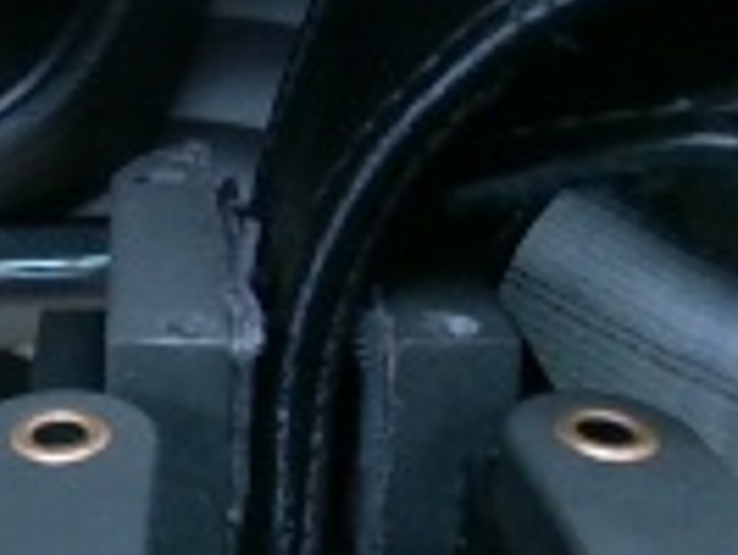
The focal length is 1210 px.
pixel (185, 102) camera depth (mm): 199
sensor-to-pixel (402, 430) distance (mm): 83
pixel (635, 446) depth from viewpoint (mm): 78
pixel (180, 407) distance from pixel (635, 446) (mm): 29
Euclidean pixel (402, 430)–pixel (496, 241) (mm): 19
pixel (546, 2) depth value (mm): 82
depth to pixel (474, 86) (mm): 84
